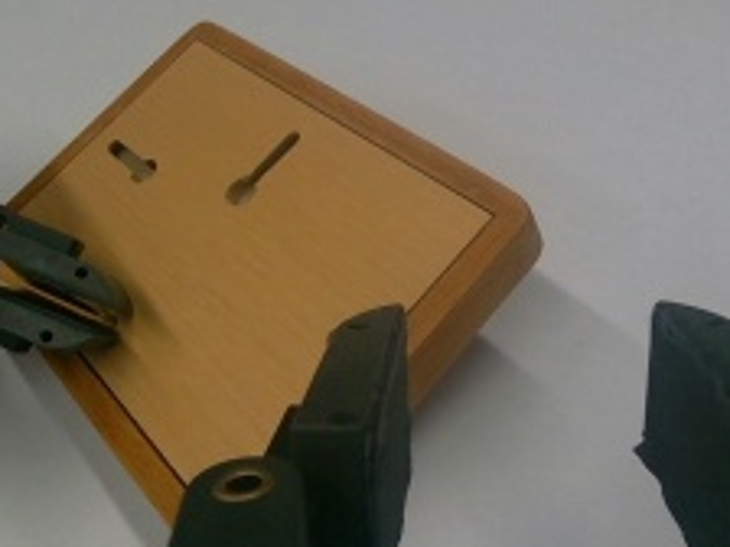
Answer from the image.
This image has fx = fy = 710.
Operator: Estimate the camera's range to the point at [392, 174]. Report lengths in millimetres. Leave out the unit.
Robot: 205
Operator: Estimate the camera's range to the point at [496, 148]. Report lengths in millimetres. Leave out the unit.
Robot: 288
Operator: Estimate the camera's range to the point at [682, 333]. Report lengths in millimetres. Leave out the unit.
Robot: 84
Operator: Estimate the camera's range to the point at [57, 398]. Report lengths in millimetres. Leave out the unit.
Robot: 237
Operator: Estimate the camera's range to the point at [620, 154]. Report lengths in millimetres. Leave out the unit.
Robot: 273
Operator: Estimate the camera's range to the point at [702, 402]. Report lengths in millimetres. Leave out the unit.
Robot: 76
